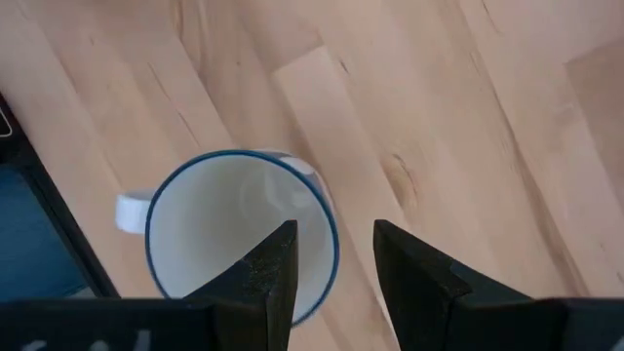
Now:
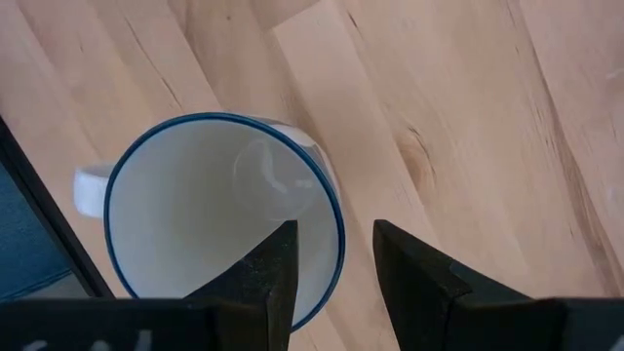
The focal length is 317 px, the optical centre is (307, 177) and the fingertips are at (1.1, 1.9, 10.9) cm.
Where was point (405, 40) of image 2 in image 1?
[388, 83]
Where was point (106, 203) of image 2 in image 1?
[148, 221]
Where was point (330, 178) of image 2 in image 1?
[327, 199]
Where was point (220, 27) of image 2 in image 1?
[231, 71]
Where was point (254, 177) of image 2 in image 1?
[258, 199]
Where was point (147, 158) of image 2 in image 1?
[182, 186]
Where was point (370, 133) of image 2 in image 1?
[360, 159]
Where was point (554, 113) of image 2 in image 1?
[515, 143]
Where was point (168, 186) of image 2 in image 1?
[193, 206]
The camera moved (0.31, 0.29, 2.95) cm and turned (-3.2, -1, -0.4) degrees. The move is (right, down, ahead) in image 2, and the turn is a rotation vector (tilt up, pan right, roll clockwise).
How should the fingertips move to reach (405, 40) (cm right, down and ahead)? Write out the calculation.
In image 1: (388, 83)
Lens distortion: small
Corrected for the turn = (388, 83) rotated by (3.2, 1, 0.4) degrees = (396, 64)
Shift in y = 64 - 40 = 24 px
Pixels from centre = 64 - 177 = -113 px
Depth = (focal length · move down - pixels from centre · move ahead) / shift = (317 · 0.29 - (-113) · 2.95) / 24 = (91.93 - (-333.35)) / 24 = 425.28 / 24 = 17.7 cm
Right of the camera = (x - centre x) · depth / focal length = (405 - 307) · 17.7 / 317 = 5.5 cm
Down from the camera = (y - centre y) · depth / focal length = (40 - 177) · 17.7 / 317 = -7.6 cm
Offset = (right, down, depth) - fingertips = (5.5, -7.6, 17.7) - (1.1, 1.9, 10.9) = (4.4, -9.5, 6.8) cm
Is that point where the fingertips would close? no
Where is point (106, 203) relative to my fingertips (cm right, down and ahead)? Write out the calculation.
In image 1: (148, 221)
Lens distortion: small
Corrected for the turn = (148, 221) rotated by (3.2, 1, 0.4) degrees = (156, 202)
Shift in x = 156 - 106 = 50 px
Pixels from centre = 156 - 307 = -151 px
Depth = (focal length · move right - pixels from centre · move ahead) / shift = (317 · 0.31 - (-151) · 2.95) / 50 = (98.27 - (-445.45)) / 50 = 543.72 / 50 = 10.9 cm
Right of the camera = (x - centre x) · depth / focal length = (106 - 307) · 10.9 / 317 = -6.9 cm
Down from the camera = (y - centre y) · depth / focal length = (203 - 177) · 10.9 / 317 = 0.9 cm
Offset = (right, down, depth) - fingertips = (-6.9, 0.9, 10.9) - (1.1, 1.9, 10.9) = (-8.0, -1.0, 0.0) cm
Is that point where the fingertips would close? no
